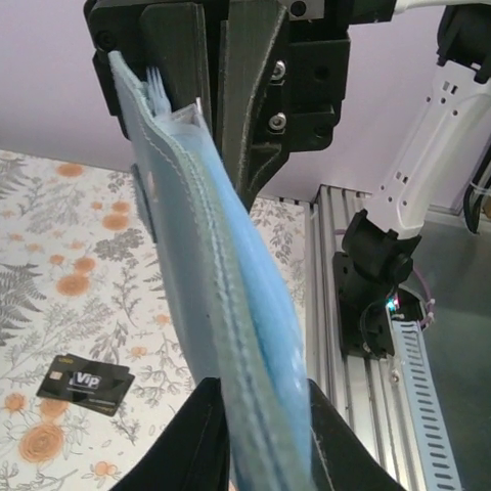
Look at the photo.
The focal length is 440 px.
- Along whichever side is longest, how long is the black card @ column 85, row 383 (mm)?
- 88 mm.
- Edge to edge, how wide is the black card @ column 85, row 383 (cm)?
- 5.0 cm.
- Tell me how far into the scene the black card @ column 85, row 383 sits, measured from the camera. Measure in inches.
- 19.0 in.
